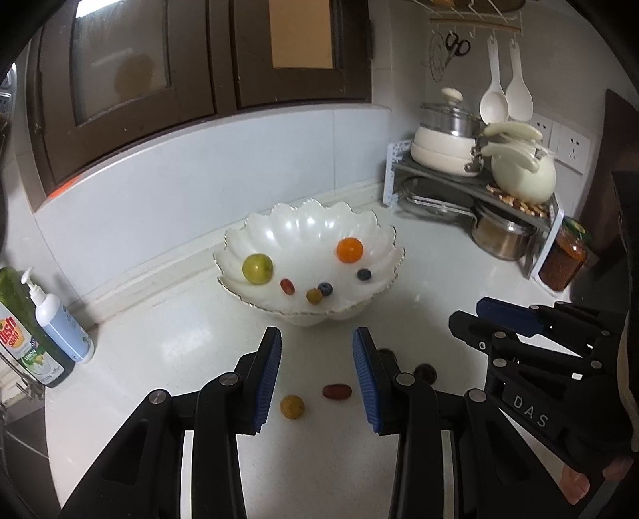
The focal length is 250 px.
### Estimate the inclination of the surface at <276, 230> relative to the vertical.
38 degrees

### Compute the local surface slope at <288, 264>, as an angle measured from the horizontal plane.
3 degrees

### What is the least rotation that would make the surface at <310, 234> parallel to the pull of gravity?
48 degrees

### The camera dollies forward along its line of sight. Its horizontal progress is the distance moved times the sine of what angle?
52 degrees

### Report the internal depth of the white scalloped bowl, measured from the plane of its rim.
6.0 centimeters

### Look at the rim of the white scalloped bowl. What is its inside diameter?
26.5 centimeters

